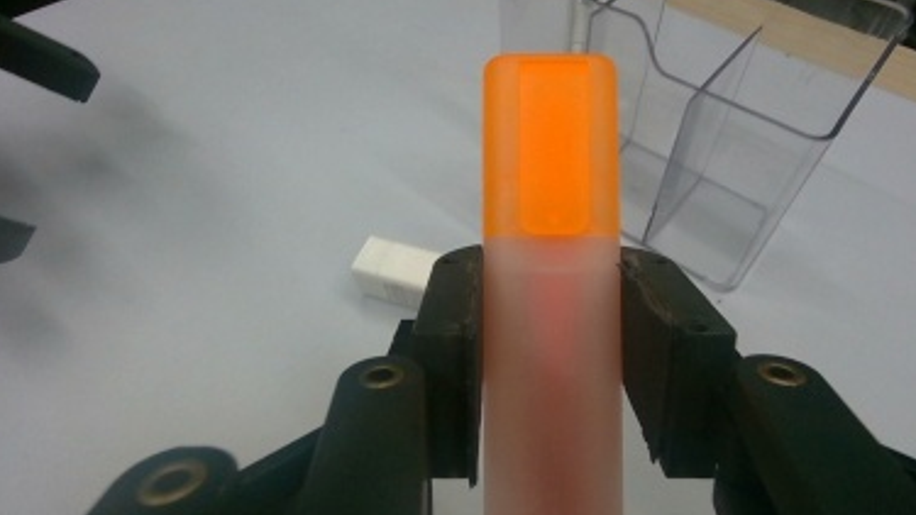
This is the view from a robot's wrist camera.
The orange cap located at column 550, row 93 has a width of 0.9 in.
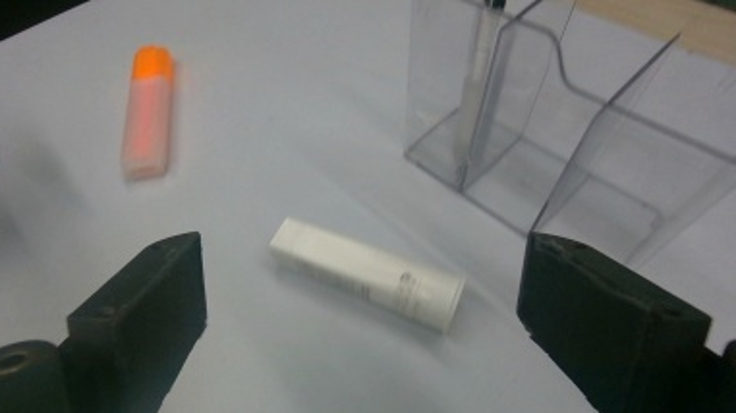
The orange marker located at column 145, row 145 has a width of 1.0 in.
